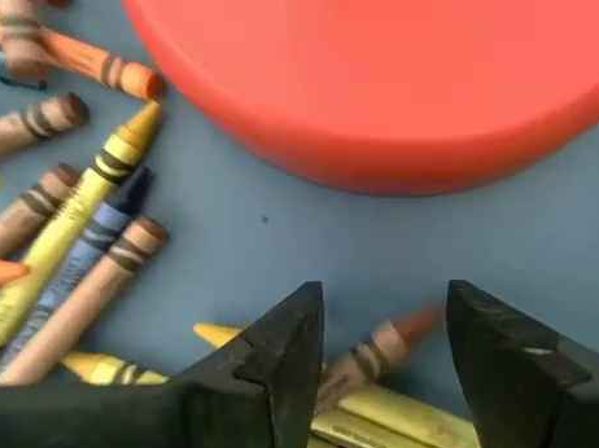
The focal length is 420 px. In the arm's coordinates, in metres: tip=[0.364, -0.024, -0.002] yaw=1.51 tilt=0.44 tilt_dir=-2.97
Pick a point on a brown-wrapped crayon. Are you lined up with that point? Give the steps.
Brown-wrapped crayon: at (380, 350)
Where the gripper would land: (391, 304)
Gap right in the image ≈ -0.002 m
Gap up in the image ≈ -0.011 m
Image right, in the arm's axes = (cos(yaw), sin(yaw)) = (cos(1.51), sin(1.51)) = (0.061, 0.998)
Image up, in the arm's axes = (-sin(yaw), cos(yaw)) = (-0.998, 0.061)
Move = gap right * image right + gap up * image up = -0.002 * (0.061, 0.998) + (-0.011) * (-0.998, 0.061) = (0.011, -0.003) m
Goal = tip + move = (0.364, -0.024) + (0.011, -0.003) = (0.375, -0.027) m
Length of the move = sqrt(0.011^2 + (-0.003)^2) = 0.011 m
Lined up (within 0.02 m)? 0.011 < 0.02, so yes
